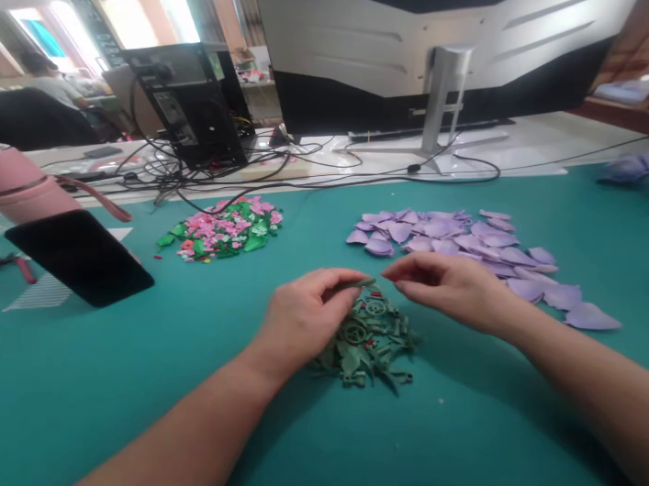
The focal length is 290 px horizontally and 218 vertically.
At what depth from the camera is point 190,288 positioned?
1.372ft

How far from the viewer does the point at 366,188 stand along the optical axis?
60.6 centimetres

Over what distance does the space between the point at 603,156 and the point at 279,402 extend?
0.813m

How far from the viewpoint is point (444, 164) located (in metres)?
0.640

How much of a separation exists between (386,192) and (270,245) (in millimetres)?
279

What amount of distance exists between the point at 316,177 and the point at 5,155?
493mm

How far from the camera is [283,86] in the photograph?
618 millimetres

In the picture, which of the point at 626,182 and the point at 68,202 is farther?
the point at 626,182

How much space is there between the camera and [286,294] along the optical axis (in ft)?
0.840

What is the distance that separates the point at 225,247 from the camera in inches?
18.57

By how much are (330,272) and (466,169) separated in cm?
55.1

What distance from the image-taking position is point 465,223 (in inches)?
18.27

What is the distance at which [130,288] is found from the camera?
0.398m

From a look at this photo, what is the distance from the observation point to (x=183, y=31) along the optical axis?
5.567 meters

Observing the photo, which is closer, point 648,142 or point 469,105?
point 648,142

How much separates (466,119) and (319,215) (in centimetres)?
69.4

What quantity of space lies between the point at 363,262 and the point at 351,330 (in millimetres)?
132

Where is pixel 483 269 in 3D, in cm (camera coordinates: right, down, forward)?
(13.2, 2.9, 24.5)

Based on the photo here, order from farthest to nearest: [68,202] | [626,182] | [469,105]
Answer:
[469,105]
[626,182]
[68,202]

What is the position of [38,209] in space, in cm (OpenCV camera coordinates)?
(-32.7, -5.1, 32.0)

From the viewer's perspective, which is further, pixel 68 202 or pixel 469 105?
pixel 469 105

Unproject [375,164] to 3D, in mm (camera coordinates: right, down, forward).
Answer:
(125, -255, 676)

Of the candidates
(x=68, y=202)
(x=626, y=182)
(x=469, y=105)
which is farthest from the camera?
(x=469, y=105)
